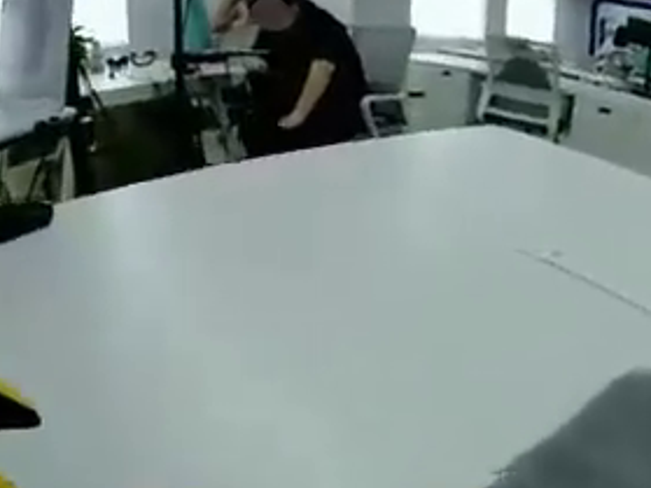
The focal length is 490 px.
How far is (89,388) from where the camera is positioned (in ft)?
0.97

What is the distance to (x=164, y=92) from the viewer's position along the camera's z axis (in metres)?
1.97

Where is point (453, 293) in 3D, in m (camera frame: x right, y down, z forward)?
(0.115, 0.043, 0.431)

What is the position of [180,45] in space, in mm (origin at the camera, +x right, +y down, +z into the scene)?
(-524, -742, 1666)

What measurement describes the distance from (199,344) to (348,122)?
1753 millimetres

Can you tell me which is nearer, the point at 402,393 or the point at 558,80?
the point at 402,393

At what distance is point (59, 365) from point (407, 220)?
40.9 cm

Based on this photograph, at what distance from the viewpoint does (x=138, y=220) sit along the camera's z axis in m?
0.56

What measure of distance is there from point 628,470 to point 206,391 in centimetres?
27.7

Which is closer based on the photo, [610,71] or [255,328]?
[255,328]

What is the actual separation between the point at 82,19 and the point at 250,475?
4.20m

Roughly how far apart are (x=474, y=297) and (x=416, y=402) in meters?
0.15

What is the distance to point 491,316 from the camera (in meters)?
0.40

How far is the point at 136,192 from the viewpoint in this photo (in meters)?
0.65

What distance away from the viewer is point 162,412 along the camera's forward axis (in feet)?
0.93

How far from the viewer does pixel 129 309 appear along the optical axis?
0.39 m

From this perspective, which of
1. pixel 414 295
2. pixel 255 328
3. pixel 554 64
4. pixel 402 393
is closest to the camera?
pixel 402 393

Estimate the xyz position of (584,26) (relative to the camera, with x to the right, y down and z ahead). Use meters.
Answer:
(3.792, -3.213, 6.001)

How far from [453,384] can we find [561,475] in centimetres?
10.0

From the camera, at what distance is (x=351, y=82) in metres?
1.99

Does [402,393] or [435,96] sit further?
[435,96]

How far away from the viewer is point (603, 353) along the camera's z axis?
0.35 meters

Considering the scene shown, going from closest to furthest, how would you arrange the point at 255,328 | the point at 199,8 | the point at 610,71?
the point at 255,328, the point at 199,8, the point at 610,71
